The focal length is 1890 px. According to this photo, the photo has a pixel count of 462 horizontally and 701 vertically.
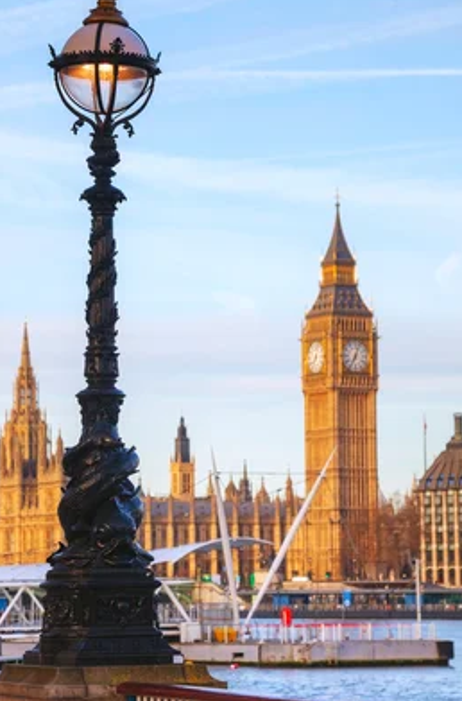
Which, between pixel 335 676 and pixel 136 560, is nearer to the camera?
pixel 136 560

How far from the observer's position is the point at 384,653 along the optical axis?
215 feet

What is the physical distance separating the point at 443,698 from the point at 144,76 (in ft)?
133

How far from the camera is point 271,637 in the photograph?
71.1 meters

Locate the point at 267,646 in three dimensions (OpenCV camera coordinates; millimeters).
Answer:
(1245, 10031, 64133)

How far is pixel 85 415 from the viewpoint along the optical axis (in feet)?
31.9

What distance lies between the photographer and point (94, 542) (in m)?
9.43

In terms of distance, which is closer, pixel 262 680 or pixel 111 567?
pixel 111 567

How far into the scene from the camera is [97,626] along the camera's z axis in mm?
9259

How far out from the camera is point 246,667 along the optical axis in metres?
63.0

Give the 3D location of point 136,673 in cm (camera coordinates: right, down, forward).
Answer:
(-45, 156, 912)

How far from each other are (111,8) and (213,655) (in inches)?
2202

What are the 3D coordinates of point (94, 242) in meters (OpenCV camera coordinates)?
(-0.71, -0.56, 9.80)

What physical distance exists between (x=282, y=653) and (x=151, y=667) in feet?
181

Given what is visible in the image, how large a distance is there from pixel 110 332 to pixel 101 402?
37 cm

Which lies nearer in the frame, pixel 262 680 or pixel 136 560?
pixel 136 560

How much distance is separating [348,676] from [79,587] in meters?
50.0

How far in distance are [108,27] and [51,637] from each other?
10.3 feet

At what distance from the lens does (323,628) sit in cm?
6968

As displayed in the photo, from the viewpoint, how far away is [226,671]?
6139 centimetres

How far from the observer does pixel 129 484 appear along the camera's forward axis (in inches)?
380
